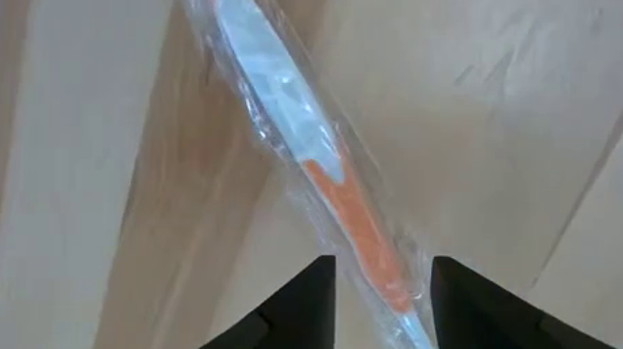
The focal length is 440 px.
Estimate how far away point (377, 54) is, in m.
0.12
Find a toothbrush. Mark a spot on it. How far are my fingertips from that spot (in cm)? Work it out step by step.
Where the fingertips would meet: pixel (386, 273), depth ~ 10.9 cm
Toothbrush: pixel (278, 83), depth ~ 12.3 cm
Forward = object depth - fingertip depth = 12.3 - 10.9 = 1.4 cm
Right of the fingertips ~ -2.9 cm
Down from the fingertips ~ -5.0 cm
Straight-line distance = sqrt(forward**2 + right**2 + down**2) = sqrt(1.4**2 + (-2.9)**2 + (-5.0)**2) = 5.9 cm
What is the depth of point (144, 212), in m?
0.14
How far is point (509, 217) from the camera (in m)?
0.14
